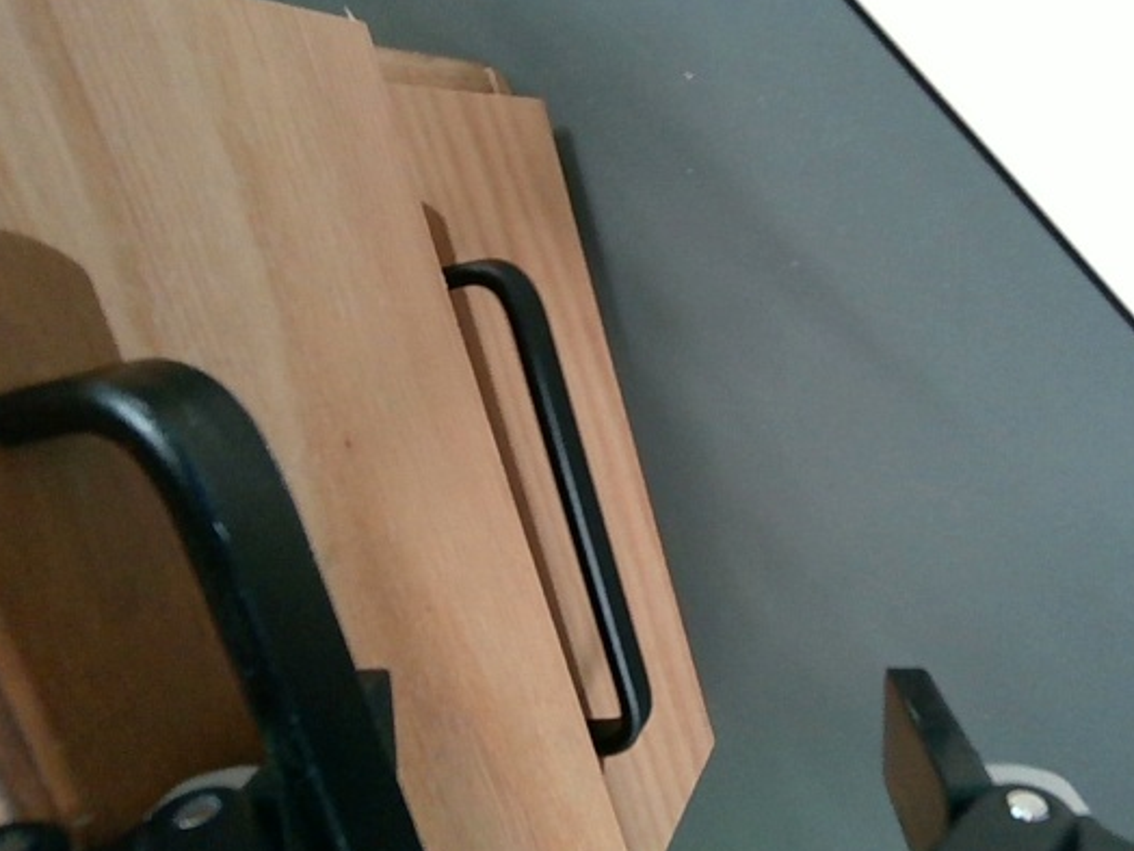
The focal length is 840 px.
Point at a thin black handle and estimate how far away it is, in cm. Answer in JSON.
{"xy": [193, 440], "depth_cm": 9.5}
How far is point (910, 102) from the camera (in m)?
0.315
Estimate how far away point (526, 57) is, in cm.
35.5
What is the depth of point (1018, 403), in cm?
33.3
